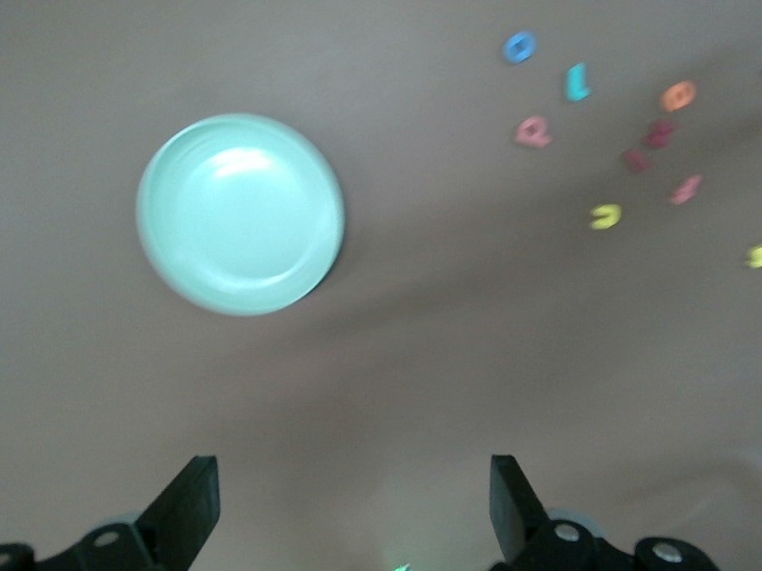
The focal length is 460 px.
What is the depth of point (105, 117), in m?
0.448
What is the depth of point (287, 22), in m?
0.437
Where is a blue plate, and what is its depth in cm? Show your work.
Position in the image: (242, 207)
Edges: (168, 142), (313, 287)
Apparent size = √((313 - 168)² + (287 - 142)²) = 205 px
Actual size ≈ 19.7 cm
Distance = focal length · actual size / apparent size = 460 · 19.7 / 205 = 44.2 cm
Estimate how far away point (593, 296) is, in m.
0.547
